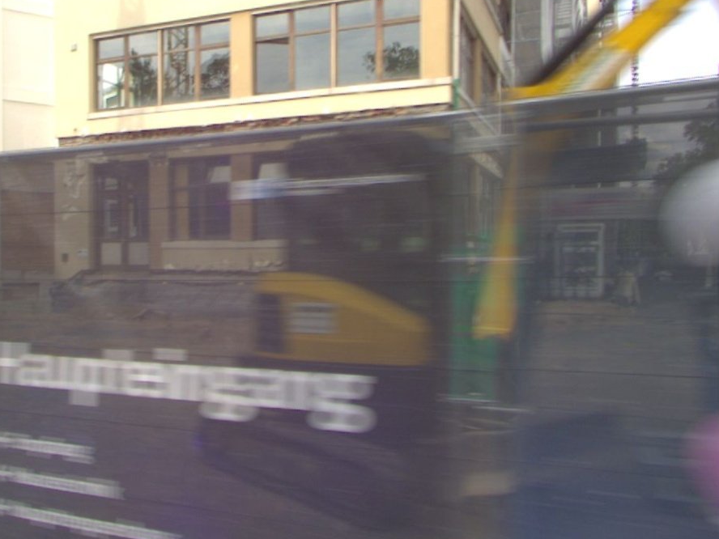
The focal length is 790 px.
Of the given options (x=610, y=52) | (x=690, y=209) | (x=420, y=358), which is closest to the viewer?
(x=690, y=209)

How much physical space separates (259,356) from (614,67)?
337 centimetres

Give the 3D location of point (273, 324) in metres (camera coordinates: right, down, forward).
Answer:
(-0.29, 0.18, 2.69)

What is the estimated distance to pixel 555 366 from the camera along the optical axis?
2.44 meters

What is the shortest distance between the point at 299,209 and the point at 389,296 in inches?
17.0

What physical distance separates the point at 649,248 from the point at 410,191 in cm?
70

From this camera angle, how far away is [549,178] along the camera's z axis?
2.49 meters

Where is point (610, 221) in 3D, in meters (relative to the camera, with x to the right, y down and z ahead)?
(0.70, -0.13, 2.46)

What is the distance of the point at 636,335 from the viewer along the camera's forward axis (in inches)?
94.0

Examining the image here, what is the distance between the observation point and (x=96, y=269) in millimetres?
2931

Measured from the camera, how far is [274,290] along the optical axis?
273 cm

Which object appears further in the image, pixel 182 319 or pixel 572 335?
pixel 182 319

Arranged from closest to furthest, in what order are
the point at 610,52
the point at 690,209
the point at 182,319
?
the point at 690,209 → the point at 182,319 → the point at 610,52

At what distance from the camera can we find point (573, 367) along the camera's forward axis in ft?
8.00

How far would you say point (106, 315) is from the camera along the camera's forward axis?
2893mm

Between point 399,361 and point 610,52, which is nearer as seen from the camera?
point 399,361

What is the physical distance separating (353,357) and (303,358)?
172mm

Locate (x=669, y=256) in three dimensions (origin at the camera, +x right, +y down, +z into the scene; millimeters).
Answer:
(824, -36, 2383)

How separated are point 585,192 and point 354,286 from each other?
0.74m

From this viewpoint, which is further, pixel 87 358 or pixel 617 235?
pixel 87 358

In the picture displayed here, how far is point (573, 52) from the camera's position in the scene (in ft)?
17.4

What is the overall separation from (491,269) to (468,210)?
187 millimetres

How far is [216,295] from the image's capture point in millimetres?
2799
